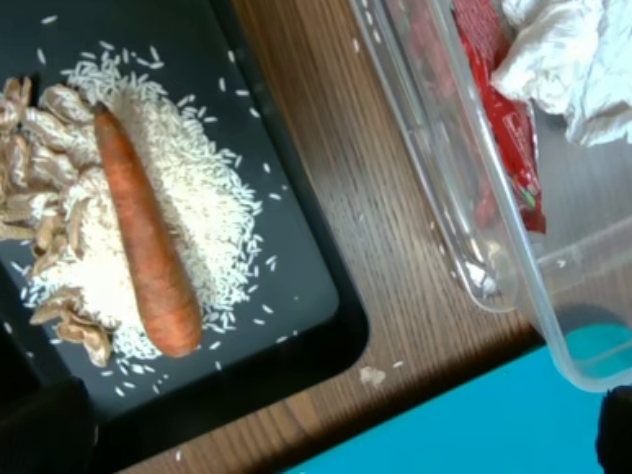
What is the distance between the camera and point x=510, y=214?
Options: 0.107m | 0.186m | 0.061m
0.186m

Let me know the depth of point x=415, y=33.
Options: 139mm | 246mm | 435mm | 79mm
246mm

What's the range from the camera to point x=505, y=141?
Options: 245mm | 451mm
245mm

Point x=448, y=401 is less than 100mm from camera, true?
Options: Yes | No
No

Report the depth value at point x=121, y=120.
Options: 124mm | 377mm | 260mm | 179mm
260mm

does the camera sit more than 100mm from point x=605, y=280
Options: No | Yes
Yes

